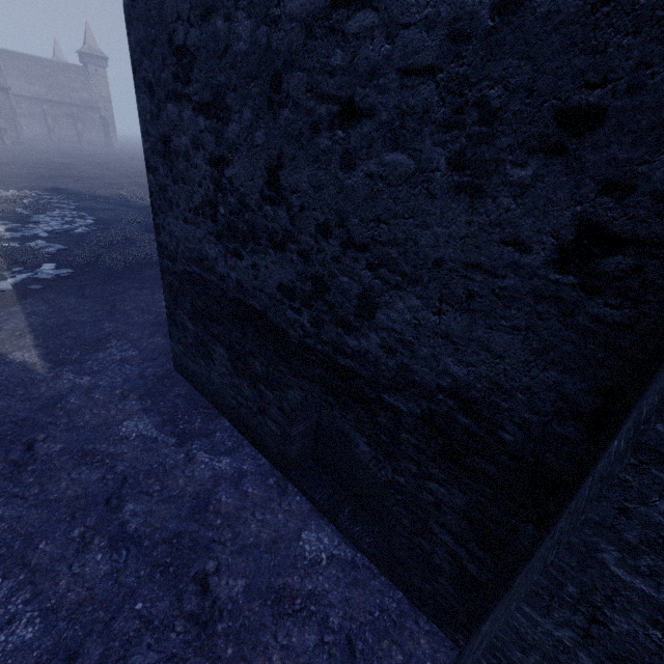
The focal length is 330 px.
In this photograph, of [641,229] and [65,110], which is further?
[65,110]

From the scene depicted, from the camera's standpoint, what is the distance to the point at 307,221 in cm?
285

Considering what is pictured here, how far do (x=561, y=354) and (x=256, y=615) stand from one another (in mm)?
3659

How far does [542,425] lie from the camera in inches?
79.7

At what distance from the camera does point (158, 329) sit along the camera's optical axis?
7.83 m

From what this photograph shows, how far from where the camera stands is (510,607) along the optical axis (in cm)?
172

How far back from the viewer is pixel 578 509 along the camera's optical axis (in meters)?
1.42

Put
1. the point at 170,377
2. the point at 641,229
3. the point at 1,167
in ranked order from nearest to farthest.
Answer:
1. the point at 641,229
2. the point at 170,377
3. the point at 1,167

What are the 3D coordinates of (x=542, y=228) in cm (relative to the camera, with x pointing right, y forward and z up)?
(109, 172, 53)

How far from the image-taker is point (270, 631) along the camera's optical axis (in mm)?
3193

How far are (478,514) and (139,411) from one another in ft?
17.1

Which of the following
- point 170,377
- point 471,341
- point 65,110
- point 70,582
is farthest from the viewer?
point 65,110

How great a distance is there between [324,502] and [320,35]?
15.3ft

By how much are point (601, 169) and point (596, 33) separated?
1.75 feet

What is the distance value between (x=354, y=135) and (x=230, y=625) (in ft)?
14.5

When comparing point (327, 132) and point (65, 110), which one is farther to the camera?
point (65, 110)

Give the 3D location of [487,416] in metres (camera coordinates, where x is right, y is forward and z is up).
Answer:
(1.05, 2.26, -0.58)

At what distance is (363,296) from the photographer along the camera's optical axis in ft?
8.78

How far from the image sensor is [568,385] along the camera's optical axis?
186 centimetres

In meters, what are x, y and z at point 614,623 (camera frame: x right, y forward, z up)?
(1.10, 1.30, -1.14)

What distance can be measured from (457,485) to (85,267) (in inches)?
492

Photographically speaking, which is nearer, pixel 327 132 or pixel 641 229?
pixel 641 229

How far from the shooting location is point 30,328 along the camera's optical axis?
7.29 metres
